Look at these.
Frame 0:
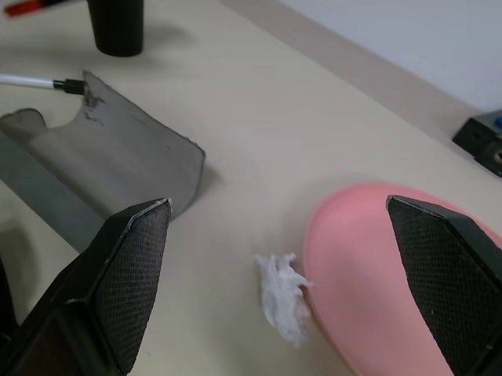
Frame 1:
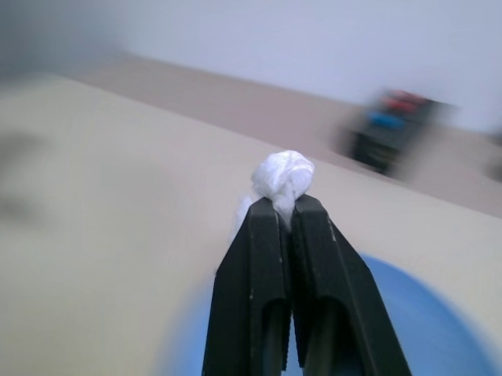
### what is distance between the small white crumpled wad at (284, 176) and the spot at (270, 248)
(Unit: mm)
30 mm

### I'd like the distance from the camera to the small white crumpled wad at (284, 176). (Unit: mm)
91 mm

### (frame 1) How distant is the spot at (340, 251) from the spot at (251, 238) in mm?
20 mm

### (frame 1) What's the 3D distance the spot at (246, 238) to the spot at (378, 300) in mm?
30 mm

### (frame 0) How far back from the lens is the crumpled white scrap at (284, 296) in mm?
206 mm

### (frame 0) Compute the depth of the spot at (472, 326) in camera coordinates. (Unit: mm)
63 mm

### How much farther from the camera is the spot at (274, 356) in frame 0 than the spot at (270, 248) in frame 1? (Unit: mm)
122 mm

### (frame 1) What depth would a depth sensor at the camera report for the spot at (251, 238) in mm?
69 mm

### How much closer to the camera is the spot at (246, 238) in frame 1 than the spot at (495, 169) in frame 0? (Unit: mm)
313 mm

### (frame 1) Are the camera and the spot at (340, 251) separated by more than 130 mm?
No

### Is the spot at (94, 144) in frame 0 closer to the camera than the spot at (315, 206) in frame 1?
No

